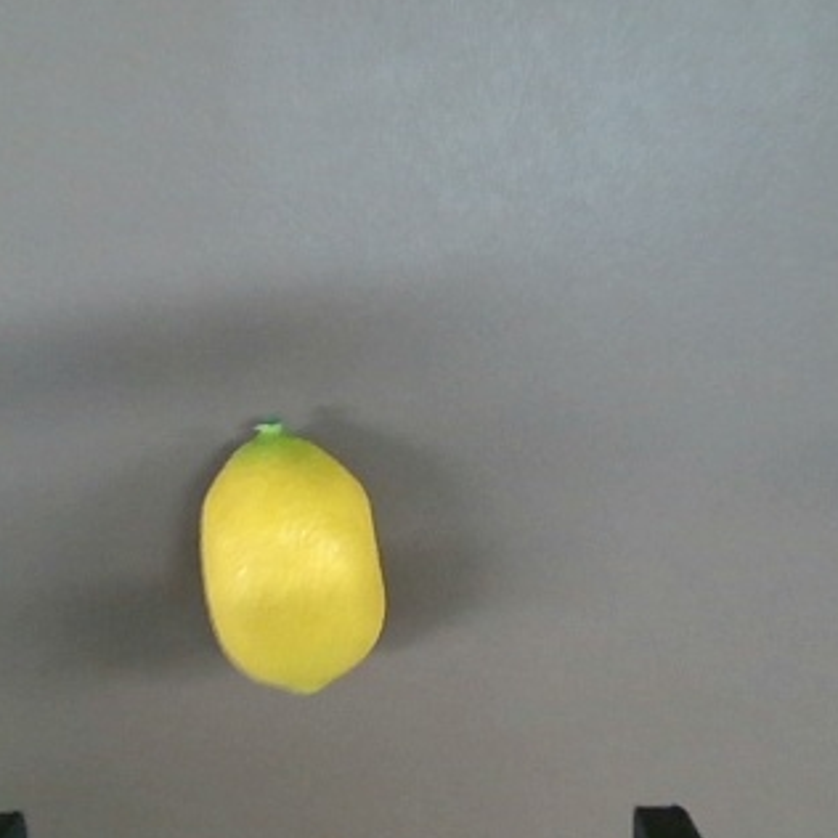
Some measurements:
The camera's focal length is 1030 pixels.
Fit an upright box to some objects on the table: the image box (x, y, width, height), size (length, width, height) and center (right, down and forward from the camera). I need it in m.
- yellow lemon: [199, 422, 186, 270], [0.083, 0.057, 0.054], [-0.043, 0.046, 0.355] m

